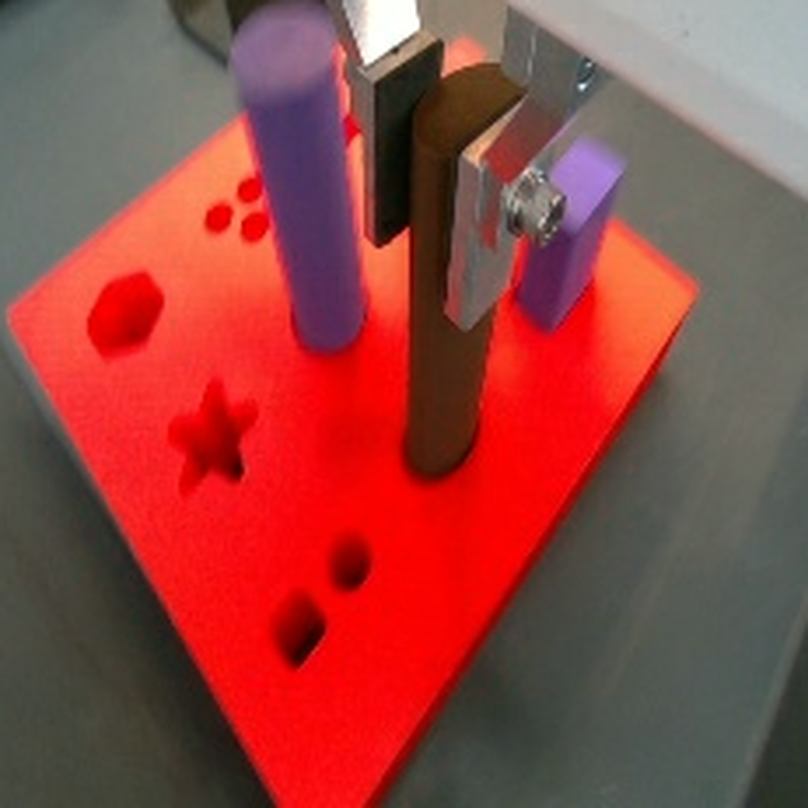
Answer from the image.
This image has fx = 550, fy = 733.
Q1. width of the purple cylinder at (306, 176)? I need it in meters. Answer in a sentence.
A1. A grasp on the purple cylinder at (306, 176) requires a jaw opening of about 0.029 m.

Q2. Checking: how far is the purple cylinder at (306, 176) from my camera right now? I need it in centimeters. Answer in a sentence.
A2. Measured from the camera, the purple cylinder at (306, 176) is 17.5 cm away.

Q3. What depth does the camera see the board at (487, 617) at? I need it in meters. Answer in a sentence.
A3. The camera is separated from the board at (487, 617) by 0.193 m.

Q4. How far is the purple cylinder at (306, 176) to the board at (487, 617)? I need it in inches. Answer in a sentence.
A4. As the crow flies, the purple cylinder at (306, 176) to the board at (487, 617) is 5.1 in.

